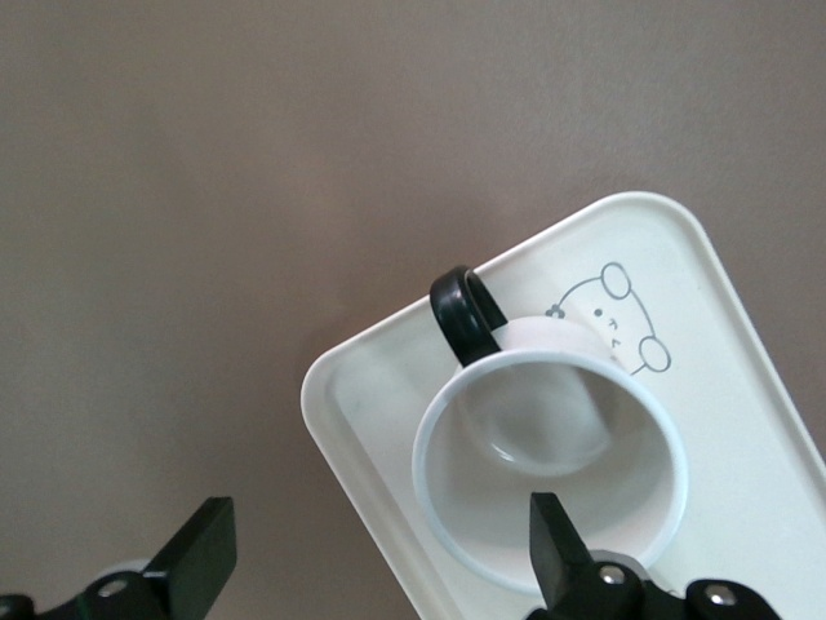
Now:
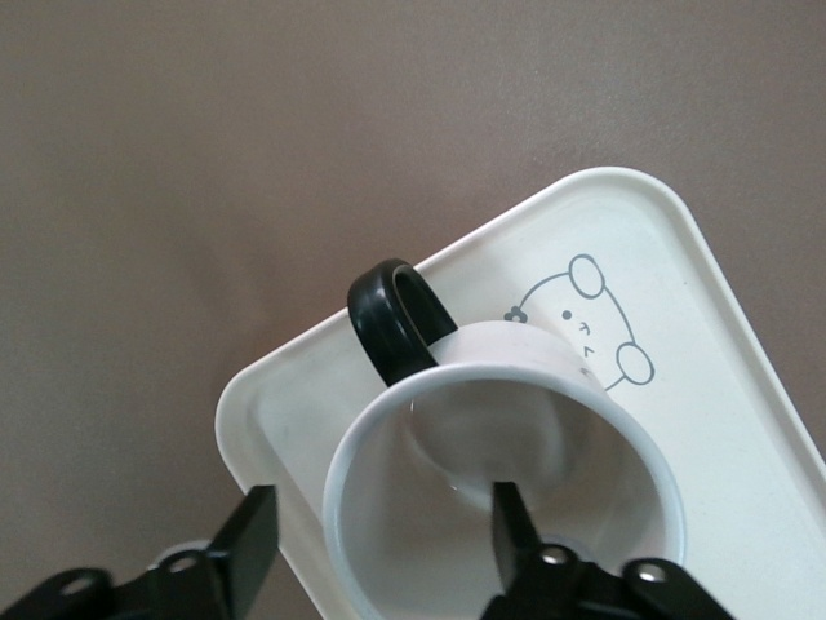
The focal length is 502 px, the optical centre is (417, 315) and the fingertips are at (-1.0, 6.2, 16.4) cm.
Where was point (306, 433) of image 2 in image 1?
[375, 405]
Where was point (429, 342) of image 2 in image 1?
[491, 332]
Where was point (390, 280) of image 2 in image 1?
[463, 283]
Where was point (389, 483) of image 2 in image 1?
[451, 445]
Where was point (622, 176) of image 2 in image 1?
[649, 199]
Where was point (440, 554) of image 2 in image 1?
[493, 504]
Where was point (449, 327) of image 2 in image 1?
[501, 320]
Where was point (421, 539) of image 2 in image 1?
[477, 491]
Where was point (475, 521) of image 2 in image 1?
[519, 480]
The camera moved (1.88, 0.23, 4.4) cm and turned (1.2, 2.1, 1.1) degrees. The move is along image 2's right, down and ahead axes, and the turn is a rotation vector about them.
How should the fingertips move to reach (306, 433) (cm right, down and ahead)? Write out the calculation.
Match in image 1: (375, 405)
Lens distortion: small
Without the rotation = (375, 405) rotated by (-1.2, -2.1, -1.1) degrees = (358, 417)
Shift in x = 358 - 306 = 52 px
Pixels from centre = 358 - 417 = -59 px
Depth = (focal length × move right - pixels from centre × move ahead) / shift = (502 × 1.88 - (-59) × 4.4) / 52 = (943.76 - (-259.6)) / 52 = 1203.36 / 52 = 23.1 cm
Right of the camera = (x - centre x) × depth / focal length = (306 - 417) × 23.1 / 502 = -5.1 cm
Down from the camera = (y - centre y) × depth / focal length = (433 - 315) × 23.1 / 502 = 5.4 cm
Offset = (right, down, depth) - fingertips = (-5.1, 5.4, 23.1) - (-1.0, 6.2, 16.4) = (-4.1, -0.8, 6.7) cm
Would closing now pinch that exact spot? no
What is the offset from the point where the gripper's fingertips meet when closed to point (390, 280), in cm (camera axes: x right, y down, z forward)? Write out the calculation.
Match in image 1: (463, 283)
Lens distortion: small
Without the rotation = (463, 283) rotated by (-1.2, -2.1, -1.1) degrees = (444, 293)
Shift in x = 444 - 390 = 54 px
Pixels from centre = 444 - 417 = 27 px
Depth = (focal length × move right - pixels from centre × move ahead) / shift = (502 × 1.88 - 27 × 4.4) / 54 = (943.76 - 118.8) / 54 = 824.96 / 54 = 15.3 cm
Right of the camera = (x - centre x) × depth / focal length = (390 - 417) × 15.3 / 502 = -0.8 cm
Down from the camera = (y - centre y) × depth / focal length = (280 - 315) × 15.3 / 502 = -1.1 cm
Offset = (right, down, depth) - fingertips = (-0.8, -1.1, 15.3) - (-1.0, 6.2, 16.4) = (0.2, -7.3, -1.1) cm
Would closing now pinch that exact spot? no
